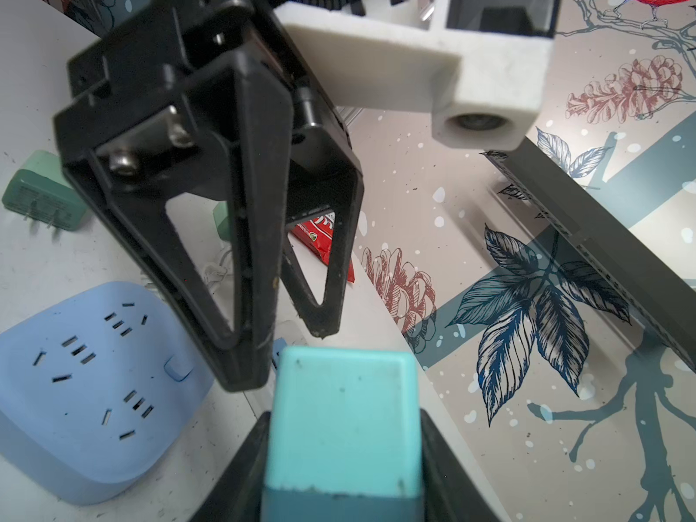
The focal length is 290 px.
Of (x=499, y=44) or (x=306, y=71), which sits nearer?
(x=499, y=44)

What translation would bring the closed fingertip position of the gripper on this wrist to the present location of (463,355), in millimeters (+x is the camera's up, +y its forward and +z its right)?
(-139, 537, 247)

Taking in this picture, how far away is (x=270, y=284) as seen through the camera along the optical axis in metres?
0.081

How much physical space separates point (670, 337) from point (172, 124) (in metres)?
0.565

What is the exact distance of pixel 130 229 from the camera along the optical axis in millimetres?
83

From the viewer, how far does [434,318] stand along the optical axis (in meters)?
0.670

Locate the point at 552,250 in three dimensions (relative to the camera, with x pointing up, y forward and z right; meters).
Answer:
(0.020, 0.583, 0.401)

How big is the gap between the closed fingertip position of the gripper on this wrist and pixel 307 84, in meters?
0.109

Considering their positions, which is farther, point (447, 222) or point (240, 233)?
point (447, 222)

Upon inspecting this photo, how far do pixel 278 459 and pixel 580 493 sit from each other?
0.688 meters

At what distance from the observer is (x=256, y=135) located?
7.1 cm

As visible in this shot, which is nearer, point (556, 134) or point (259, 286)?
point (259, 286)

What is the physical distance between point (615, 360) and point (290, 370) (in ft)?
2.172

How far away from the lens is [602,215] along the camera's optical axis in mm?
411

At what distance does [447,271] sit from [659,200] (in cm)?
37.3

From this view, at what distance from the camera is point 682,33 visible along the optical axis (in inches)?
20.76

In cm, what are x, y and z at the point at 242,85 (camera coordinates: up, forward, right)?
(3.8, 6.6, -2.4)

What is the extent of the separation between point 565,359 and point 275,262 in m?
0.653

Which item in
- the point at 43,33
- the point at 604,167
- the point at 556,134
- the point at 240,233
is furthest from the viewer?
the point at 556,134

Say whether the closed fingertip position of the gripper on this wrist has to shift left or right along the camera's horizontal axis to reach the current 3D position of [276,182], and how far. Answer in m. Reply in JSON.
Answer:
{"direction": "left", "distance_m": 0.017}

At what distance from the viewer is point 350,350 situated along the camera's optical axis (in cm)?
8.5

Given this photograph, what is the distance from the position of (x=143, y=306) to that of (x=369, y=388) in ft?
0.626

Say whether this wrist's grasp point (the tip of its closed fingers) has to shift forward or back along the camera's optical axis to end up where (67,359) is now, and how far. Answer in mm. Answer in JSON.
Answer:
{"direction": "forward", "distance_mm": 57}

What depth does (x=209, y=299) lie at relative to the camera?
0.091 m

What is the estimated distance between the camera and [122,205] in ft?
0.270

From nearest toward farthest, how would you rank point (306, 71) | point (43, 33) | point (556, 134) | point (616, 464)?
1. point (306, 71)
2. point (43, 33)
3. point (616, 464)
4. point (556, 134)

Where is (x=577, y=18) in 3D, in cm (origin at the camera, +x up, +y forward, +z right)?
(47.0, 60.6, 47.4)
